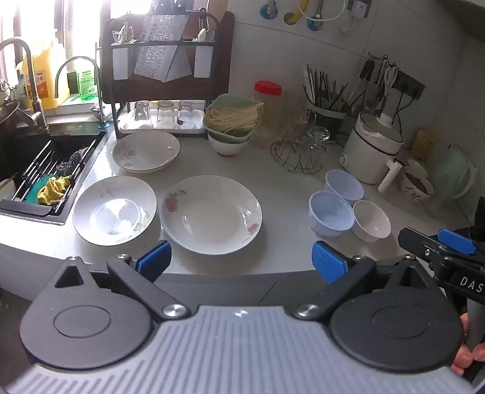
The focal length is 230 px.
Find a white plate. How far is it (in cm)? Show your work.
Pixel: (211, 215)
Edge pixels: (161, 205), (260, 225)
Size in the image = sqrt((260 - 161)**2 + (225 - 205)**2) = 101 px
True size ~ 20.0 cm
Distance = focal length * true size / size in the image = 230 * 20.0 / 101 = 45.5 cm
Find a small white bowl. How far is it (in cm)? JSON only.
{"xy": [369, 212], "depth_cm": 52.8}
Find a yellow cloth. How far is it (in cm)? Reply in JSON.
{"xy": [51, 193], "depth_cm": 48.3}
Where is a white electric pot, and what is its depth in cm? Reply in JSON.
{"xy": [372, 145], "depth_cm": 57.6}
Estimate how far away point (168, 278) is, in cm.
37.0
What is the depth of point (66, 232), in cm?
36.5
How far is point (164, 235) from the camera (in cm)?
41.8
